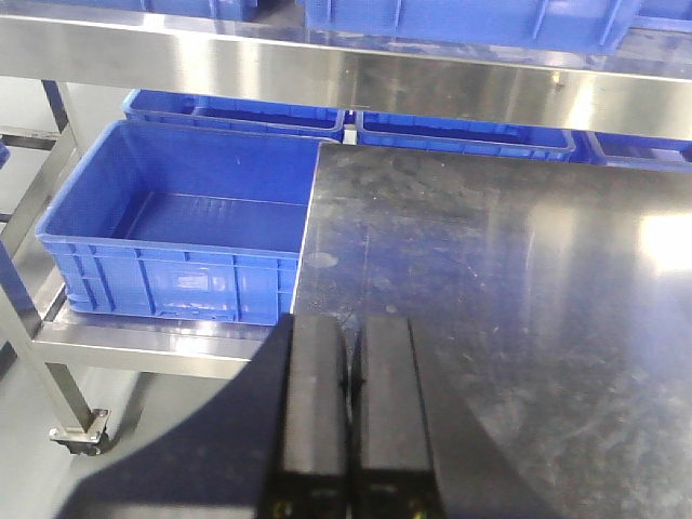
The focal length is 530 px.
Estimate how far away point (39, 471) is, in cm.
109.4
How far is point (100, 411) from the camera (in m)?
1.100
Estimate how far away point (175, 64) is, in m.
0.484
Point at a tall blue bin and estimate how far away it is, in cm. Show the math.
Position in the image: (575, 26)
Edges: (308, 26), (629, 26)
Size in pixels = 629 - 308 = 321 px
Real size ~ 27.7 cm
Distance from the camera = focal length * real size / size in pixels = 530 * 27.7 / 321 = 45.7 cm
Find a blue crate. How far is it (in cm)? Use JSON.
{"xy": [176, 222], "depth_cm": 104.3}
